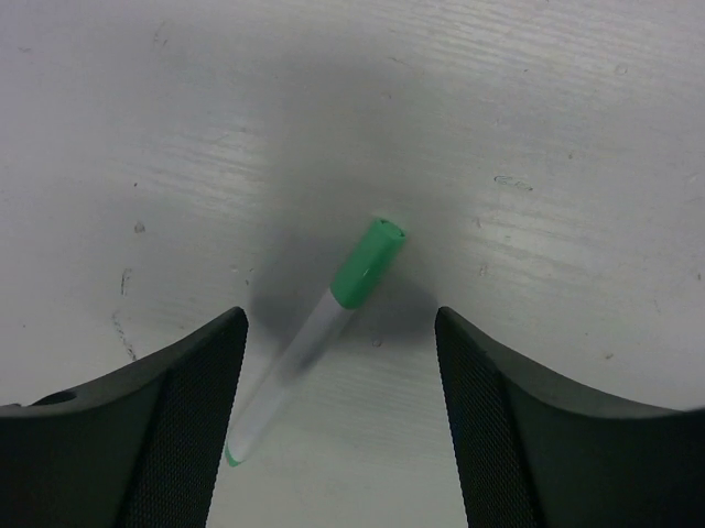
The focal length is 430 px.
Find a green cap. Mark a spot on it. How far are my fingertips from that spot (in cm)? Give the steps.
Where the fingertips would meet: at (335, 338), depth ≈ 14.8 cm
Green cap: at (356, 279), depth ≈ 14.5 cm
Forward = object depth - fingertip depth = 14.5 - 14.8 = -0.3 cm
Right of the fingertips ≈ 0.7 cm
Down from the fingertips ≈ -2.0 cm
Straight-line distance = √(forward² + right² + down²) = √((-0.3)² + 0.7² + (-2.0)²) = 2.1 cm
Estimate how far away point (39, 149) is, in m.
0.138
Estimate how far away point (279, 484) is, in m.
0.195
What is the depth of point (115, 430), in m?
0.069
